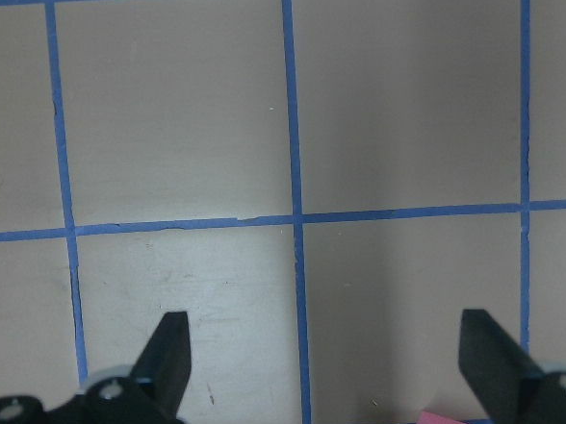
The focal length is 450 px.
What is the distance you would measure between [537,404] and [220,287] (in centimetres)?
39.6

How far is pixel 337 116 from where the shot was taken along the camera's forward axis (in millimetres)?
459

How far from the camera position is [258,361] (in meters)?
0.474

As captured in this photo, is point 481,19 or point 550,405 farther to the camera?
point 481,19

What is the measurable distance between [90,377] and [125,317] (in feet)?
0.217

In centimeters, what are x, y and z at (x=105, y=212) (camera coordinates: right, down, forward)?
(-18.4, 0.1, 46.4)

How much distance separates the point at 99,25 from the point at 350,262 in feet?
1.158

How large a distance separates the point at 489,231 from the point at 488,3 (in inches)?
9.17

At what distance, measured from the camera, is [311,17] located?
0.453 m

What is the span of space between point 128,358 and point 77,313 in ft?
0.233

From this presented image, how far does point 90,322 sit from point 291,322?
0.212m

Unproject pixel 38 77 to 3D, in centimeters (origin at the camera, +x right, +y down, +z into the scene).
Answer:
(-24.8, -13.7, 45.5)

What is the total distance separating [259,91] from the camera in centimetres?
45.7

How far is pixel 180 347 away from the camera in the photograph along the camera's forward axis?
12.7 cm

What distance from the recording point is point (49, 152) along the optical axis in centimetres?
46.0

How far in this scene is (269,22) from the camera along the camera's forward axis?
1.486 ft

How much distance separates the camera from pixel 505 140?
46.0 centimetres

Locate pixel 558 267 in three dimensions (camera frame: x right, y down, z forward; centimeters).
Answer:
(29.1, 5.9, 46.8)

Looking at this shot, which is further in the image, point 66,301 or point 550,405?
point 66,301

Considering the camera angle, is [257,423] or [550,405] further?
[257,423]

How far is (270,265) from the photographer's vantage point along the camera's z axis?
46.8cm
